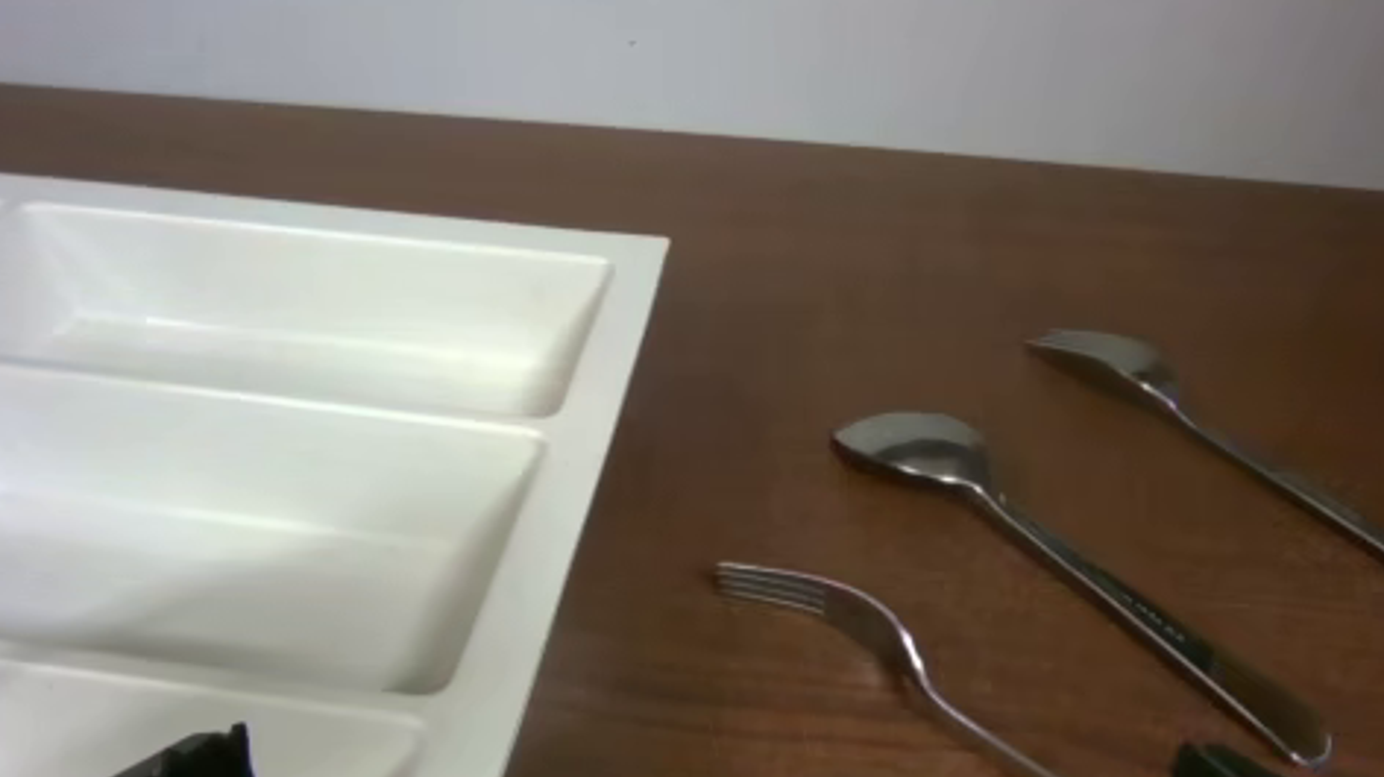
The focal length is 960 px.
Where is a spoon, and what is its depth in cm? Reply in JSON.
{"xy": [907, 444], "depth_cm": 35.7}
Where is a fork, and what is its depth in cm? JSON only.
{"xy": [1115, 362], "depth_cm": 39.9}
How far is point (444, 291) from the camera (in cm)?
38.2
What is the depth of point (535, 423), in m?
0.296
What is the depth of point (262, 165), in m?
0.536
